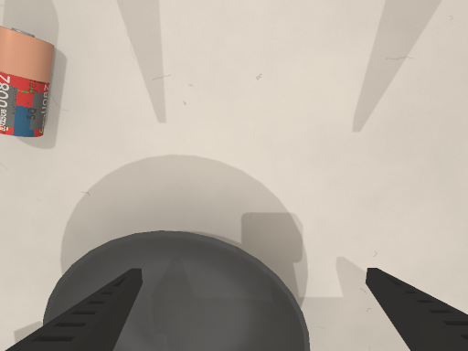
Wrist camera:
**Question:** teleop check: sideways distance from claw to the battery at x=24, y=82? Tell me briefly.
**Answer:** Should be 11.2 cm left.

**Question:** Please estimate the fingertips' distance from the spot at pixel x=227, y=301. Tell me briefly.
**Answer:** 7.6 cm away.

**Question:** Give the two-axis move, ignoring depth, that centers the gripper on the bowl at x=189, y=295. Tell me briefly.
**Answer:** The move is 3.8 cm left and 5.0 cm down.

